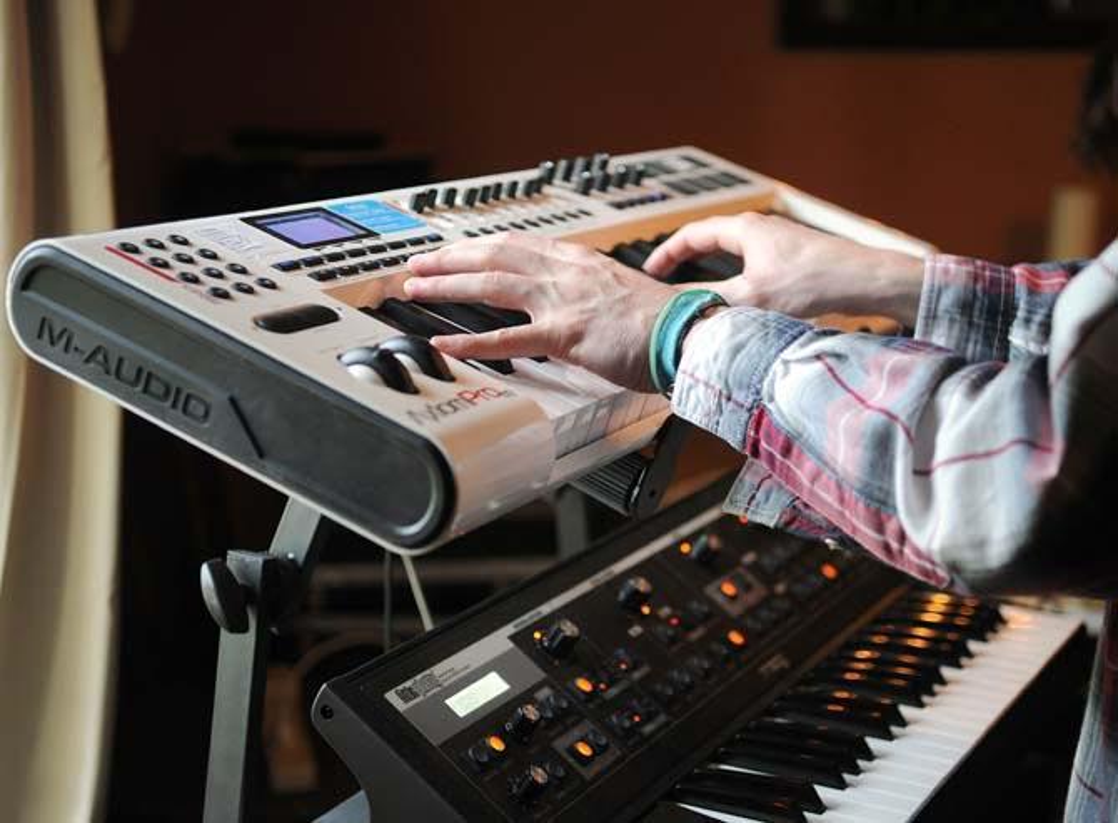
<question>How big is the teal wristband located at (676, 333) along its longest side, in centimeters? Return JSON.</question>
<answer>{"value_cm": 7.4}</answer>
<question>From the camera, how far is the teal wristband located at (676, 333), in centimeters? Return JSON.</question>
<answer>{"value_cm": 154.2}</answer>
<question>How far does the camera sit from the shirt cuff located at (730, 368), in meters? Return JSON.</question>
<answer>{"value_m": 1.488}</answer>
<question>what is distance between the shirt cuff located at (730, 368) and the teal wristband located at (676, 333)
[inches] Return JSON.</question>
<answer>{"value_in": 2.7}</answer>
